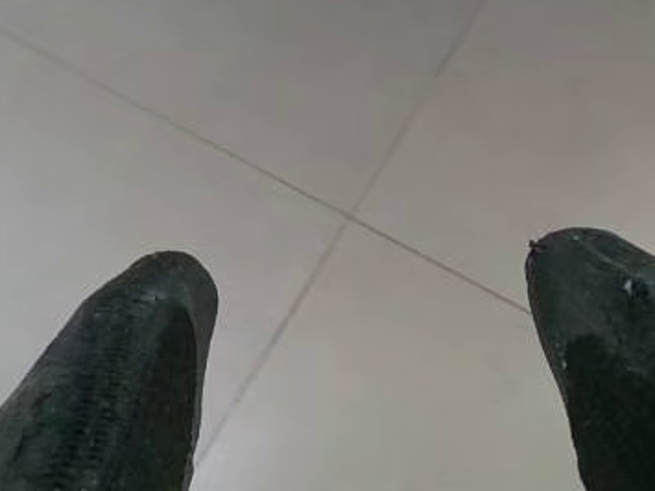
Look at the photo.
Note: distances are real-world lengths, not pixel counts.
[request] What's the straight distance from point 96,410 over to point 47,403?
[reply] Around 0.5 centimetres.
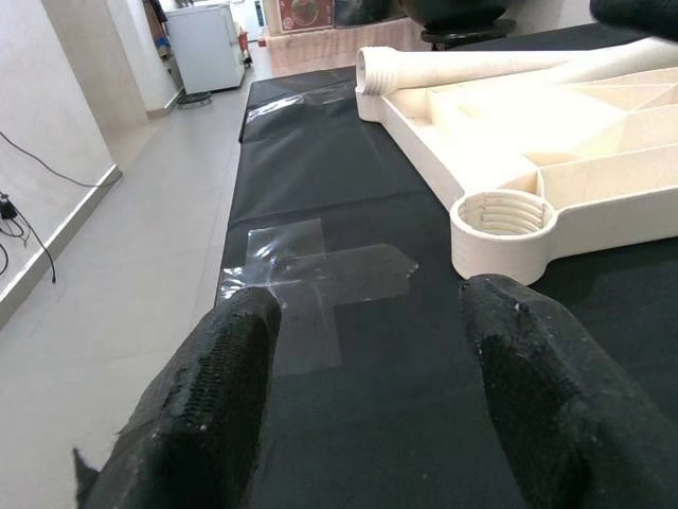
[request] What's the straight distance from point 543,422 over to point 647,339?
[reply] Around 19.5 centimetres.
